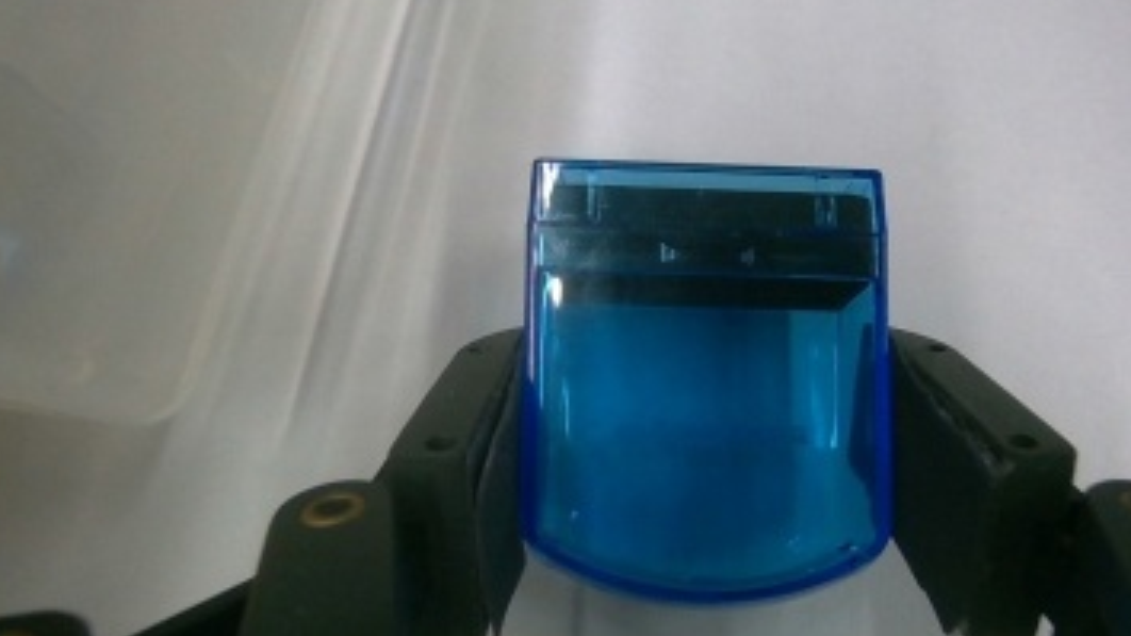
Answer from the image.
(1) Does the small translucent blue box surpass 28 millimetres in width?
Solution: yes
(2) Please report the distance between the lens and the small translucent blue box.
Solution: 81 millimetres
